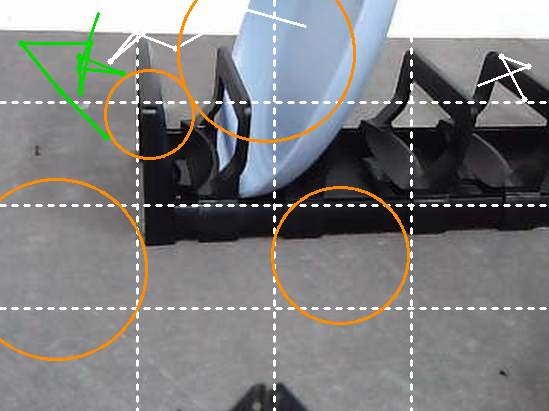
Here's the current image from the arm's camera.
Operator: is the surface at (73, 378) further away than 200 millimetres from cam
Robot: Yes.
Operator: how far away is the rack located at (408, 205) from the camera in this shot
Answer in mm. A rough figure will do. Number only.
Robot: 401
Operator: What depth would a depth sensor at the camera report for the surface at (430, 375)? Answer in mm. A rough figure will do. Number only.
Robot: 301
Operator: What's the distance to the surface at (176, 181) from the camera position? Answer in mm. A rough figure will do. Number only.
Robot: 409
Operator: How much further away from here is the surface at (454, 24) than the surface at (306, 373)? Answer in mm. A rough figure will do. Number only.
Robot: 485
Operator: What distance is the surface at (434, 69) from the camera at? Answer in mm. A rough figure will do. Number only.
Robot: 434
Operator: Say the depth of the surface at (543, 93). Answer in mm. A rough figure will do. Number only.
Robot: 419
